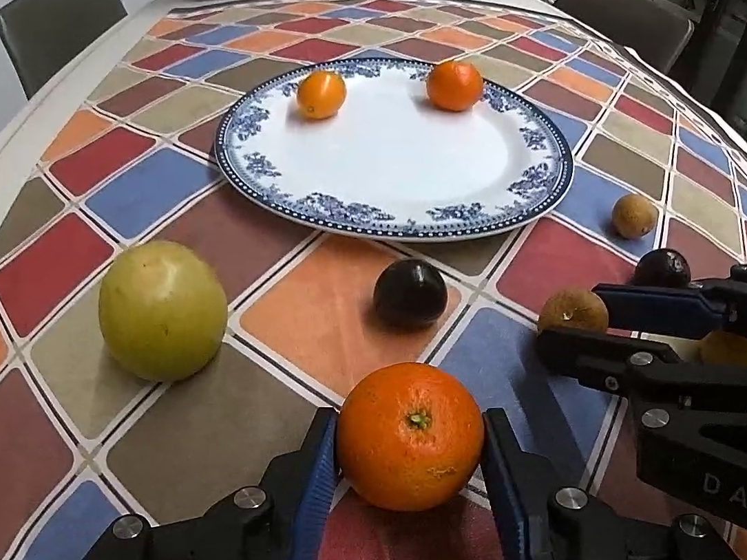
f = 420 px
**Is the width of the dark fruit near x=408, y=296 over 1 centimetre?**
Yes.

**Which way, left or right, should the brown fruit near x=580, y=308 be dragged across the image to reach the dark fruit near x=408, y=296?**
left

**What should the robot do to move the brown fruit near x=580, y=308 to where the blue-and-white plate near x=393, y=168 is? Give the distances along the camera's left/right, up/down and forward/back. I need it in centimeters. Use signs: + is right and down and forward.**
-7.3, -7.7, 7.5

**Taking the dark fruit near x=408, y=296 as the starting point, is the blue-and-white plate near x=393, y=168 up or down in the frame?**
up

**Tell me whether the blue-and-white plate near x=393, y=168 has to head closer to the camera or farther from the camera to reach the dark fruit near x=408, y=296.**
closer

